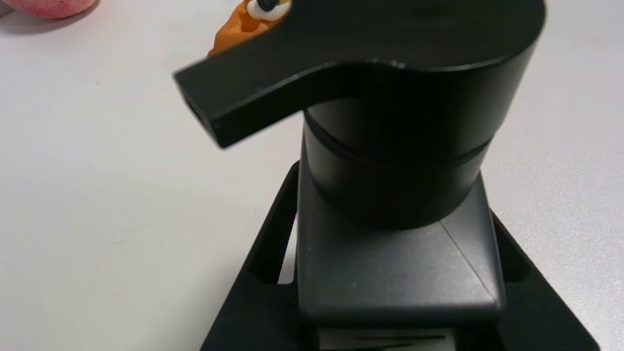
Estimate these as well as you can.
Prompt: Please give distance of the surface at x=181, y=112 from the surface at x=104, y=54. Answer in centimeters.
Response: Roughly 10cm

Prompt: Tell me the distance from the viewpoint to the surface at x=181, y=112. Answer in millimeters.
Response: Roughly 261mm

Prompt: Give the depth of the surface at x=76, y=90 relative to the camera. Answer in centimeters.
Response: Roughly 29cm

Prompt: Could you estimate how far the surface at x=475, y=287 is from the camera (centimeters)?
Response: Roughly 7cm

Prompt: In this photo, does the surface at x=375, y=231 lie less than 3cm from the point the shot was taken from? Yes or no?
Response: No

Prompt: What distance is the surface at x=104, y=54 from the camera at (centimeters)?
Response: Roughly 31cm

